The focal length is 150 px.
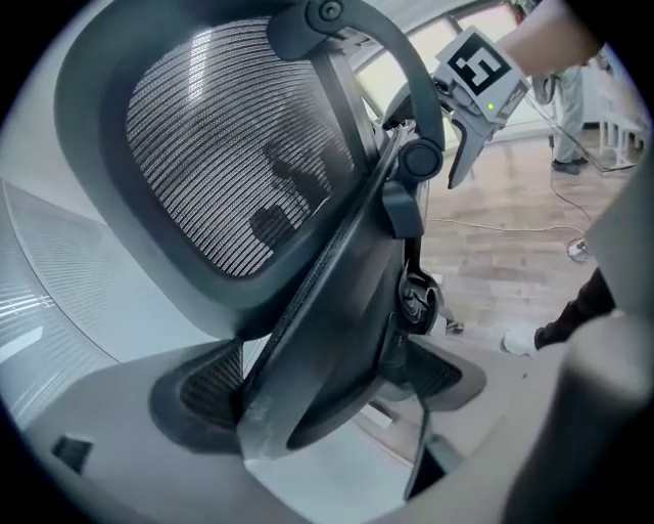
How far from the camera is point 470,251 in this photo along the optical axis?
88.1 cm

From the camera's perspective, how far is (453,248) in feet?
3.227

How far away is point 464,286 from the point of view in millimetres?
797
